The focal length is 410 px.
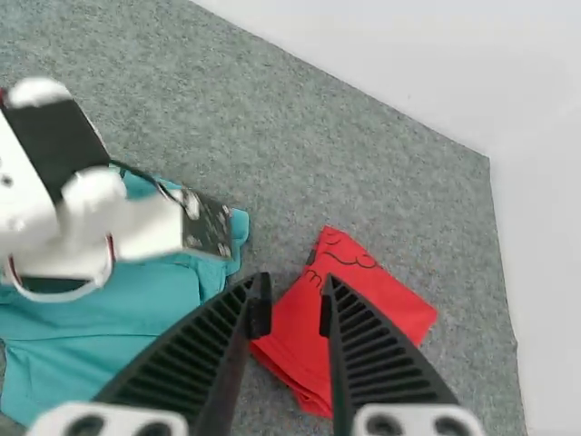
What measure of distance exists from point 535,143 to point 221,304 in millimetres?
628

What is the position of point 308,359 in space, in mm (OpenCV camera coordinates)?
(8, 123, 357)

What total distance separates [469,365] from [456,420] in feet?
1.516

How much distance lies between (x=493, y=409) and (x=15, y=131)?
0.521 metres

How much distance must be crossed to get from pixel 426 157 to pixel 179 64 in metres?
0.359

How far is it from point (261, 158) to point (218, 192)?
0.230 feet

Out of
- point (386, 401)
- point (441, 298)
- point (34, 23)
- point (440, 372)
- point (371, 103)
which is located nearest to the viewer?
point (386, 401)

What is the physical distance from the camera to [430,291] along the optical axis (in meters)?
0.496

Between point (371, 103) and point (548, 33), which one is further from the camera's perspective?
point (371, 103)

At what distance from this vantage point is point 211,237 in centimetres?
25.1

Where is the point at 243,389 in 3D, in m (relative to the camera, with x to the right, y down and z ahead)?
(-0.047, 0.143, 0.344)

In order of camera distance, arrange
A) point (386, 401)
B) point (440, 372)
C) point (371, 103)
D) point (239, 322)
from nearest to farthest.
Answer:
1. point (386, 401)
2. point (239, 322)
3. point (440, 372)
4. point (371, 103)

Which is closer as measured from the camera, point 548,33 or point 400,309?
point 400,309

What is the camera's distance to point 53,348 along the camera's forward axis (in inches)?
11.47

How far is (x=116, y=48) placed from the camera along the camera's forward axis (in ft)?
1.356

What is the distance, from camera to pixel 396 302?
16.65 inches

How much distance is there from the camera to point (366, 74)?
0.569 metres

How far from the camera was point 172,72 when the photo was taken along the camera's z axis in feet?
1.429

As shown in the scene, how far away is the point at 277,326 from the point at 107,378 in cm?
13.6

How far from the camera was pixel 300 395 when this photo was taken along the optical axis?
0.350 meters

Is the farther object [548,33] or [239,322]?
[548,33]

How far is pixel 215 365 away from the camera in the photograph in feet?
0.304

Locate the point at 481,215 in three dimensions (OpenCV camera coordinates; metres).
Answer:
(0.269, -0.004, 0.607)
